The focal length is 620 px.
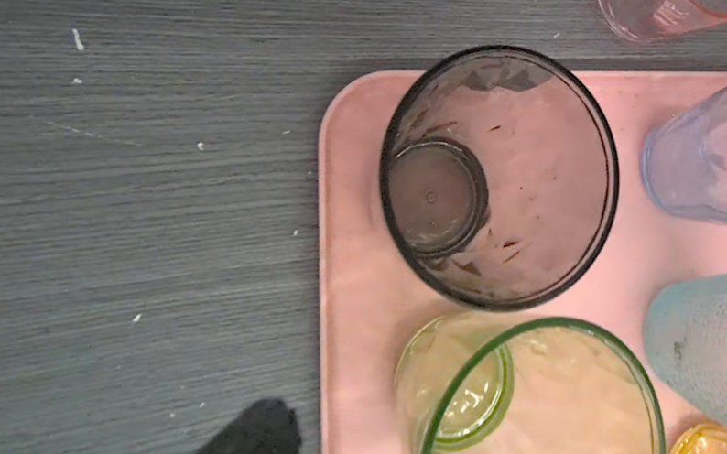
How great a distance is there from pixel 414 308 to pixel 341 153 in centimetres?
8.3

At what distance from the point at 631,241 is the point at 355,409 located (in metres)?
0.17

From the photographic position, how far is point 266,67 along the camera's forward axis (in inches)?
13.24

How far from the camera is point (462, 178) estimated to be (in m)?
0.33

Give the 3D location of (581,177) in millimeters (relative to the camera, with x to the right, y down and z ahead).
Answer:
(81, -16, 226)

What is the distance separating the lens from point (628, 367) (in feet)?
0.68

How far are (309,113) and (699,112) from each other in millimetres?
203

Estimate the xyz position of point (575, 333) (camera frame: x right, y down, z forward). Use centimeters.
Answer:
(7.1, 3.5, 21.0)

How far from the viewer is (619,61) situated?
35.8 cm

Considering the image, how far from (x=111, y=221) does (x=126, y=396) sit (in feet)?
0.23

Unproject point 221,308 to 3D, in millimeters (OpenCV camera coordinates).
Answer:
(-58, 31, 334)

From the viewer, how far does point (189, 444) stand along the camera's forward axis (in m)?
0.33

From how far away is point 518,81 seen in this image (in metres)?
0.23

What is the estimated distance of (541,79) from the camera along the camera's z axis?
215 millimetres

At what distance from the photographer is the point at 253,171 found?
1.100 feet

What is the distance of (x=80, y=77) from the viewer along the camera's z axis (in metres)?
0.33

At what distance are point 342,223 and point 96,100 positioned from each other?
0.390 feet

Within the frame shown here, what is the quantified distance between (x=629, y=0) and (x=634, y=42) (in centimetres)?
4.1
